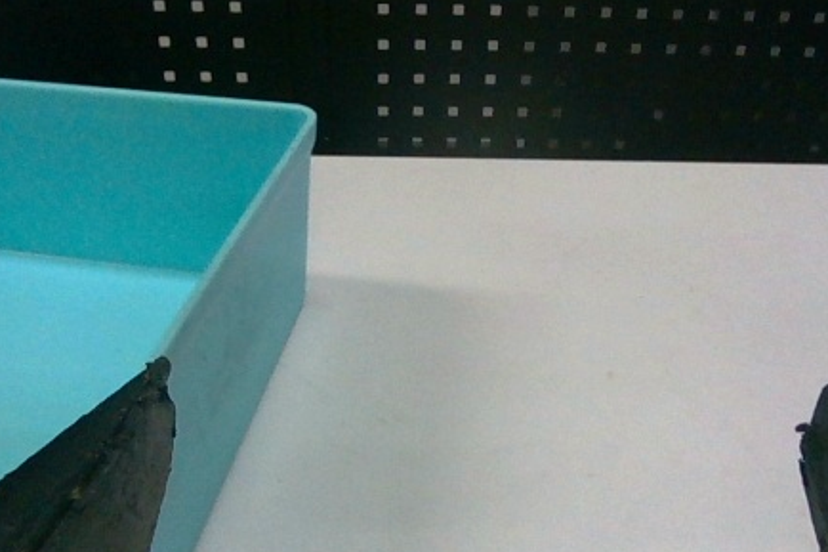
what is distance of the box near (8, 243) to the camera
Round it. 42 cm
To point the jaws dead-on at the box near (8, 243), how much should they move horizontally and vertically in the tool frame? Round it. 24 cm left / 15 cm down
